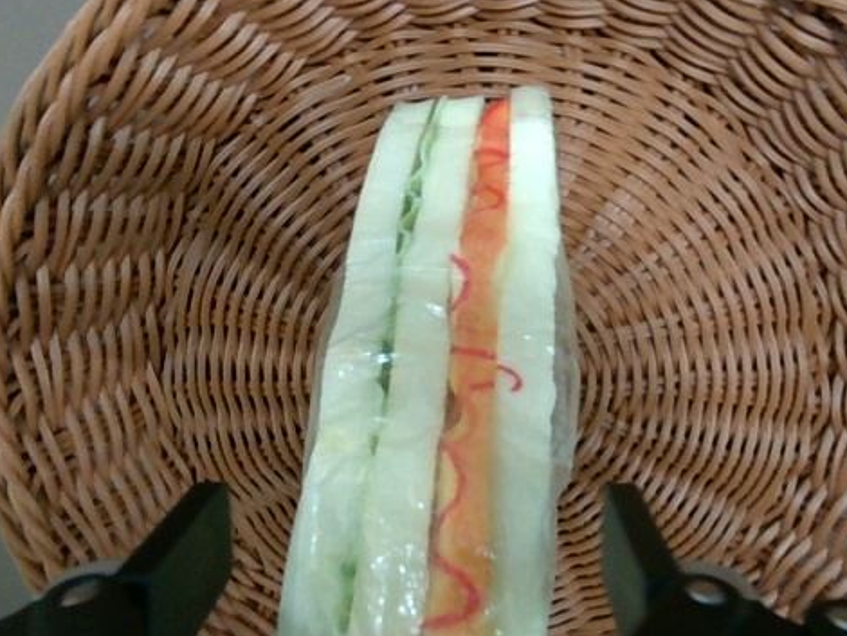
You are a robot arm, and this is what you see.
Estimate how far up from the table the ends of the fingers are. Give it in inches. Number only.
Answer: 3.3
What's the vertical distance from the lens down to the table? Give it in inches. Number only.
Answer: 9.2
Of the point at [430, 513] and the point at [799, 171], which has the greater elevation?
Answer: point at [430, 513]
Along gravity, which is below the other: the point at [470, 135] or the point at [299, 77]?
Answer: point at [299, 77]
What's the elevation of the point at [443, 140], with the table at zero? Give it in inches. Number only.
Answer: 1.9
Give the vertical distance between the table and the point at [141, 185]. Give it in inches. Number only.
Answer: 1.1
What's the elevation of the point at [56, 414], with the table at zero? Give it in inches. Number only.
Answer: 1.7
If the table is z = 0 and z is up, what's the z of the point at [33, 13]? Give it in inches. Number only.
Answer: 0.0
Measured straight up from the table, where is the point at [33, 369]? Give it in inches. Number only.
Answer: 1.8
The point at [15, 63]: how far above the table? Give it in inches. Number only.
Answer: 0.0
